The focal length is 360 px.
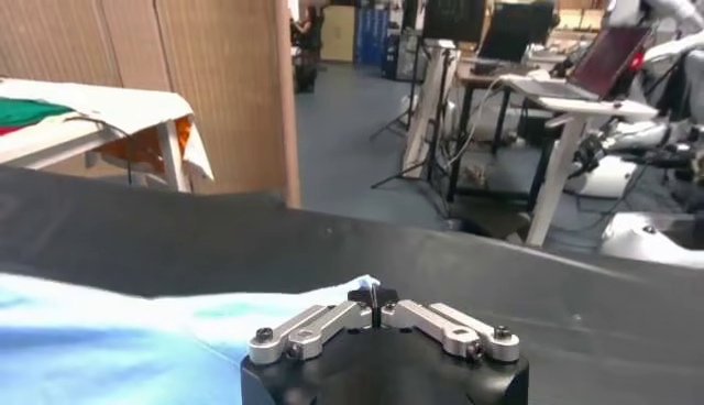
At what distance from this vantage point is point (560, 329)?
0.337 metres

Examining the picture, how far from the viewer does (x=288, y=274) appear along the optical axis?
1.275 ft

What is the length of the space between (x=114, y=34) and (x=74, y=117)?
1.272 meters

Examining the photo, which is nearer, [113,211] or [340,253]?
[340,253]

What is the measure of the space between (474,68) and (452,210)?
831mm

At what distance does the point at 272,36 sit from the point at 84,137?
1100 millimetres

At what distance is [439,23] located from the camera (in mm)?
1821

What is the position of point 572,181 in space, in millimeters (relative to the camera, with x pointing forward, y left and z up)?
(2388, -1453, 183)

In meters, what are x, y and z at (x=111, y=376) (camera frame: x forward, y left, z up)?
(0.255, 0.173, -0.120)

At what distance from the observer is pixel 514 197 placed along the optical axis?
2286 mm

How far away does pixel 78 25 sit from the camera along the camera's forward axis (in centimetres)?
178.5

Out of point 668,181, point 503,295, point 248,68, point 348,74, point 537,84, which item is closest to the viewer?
point 503,295

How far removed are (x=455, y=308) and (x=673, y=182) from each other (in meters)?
3.117

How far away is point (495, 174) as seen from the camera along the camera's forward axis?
105.18 inches

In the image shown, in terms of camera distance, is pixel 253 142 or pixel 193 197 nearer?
pixel 193 197

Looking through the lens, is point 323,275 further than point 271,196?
No

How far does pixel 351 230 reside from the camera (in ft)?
1.525

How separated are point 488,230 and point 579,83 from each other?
80.2cm

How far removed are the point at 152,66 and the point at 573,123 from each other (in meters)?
1.814

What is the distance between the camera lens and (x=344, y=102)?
14.371 ft

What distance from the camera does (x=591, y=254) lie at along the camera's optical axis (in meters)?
0.442

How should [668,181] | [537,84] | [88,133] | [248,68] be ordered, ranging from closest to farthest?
[88,133] < [537,84] < [248,68] < [668,181]

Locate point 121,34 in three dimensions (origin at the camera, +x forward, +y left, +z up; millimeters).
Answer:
(1741, 1130, 844)
